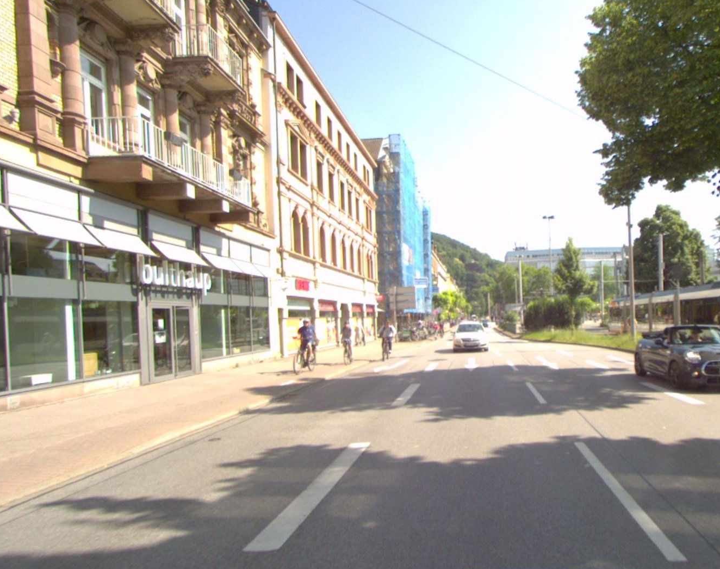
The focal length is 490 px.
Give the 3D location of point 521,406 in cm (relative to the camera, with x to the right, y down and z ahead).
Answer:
(307, 229, 877)

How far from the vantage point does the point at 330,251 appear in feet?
105

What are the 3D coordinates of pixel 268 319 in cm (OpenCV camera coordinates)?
(-355, 151, 2219)

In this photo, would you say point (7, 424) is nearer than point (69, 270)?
Yes

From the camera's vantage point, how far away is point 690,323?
2615 centimetres

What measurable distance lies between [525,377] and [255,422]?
727 cm

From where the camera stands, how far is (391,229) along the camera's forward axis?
50.4 metres

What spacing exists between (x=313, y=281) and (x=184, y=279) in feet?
39.7

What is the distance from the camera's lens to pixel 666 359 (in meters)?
9.77

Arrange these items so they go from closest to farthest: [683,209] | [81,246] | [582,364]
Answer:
[81,246], [582,364], [683,209]

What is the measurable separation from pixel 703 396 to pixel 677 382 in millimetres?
565

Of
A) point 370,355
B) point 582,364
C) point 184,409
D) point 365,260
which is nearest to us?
point 184,409

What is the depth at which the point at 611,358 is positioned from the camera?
57.4 ft

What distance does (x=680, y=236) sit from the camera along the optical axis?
52692mm

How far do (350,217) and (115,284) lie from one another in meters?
23.5

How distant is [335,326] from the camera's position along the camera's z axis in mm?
32948

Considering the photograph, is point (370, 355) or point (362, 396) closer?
point (362, 396)

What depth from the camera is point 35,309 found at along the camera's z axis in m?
12.5

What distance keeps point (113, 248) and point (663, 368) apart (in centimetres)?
1312

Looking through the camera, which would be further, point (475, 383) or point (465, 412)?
point (475, 383)

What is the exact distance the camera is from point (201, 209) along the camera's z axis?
54.4 ft

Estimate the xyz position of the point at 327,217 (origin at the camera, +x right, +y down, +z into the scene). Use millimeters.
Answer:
(-1612, -3960, 31609)

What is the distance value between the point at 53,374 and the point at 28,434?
11.3 feet
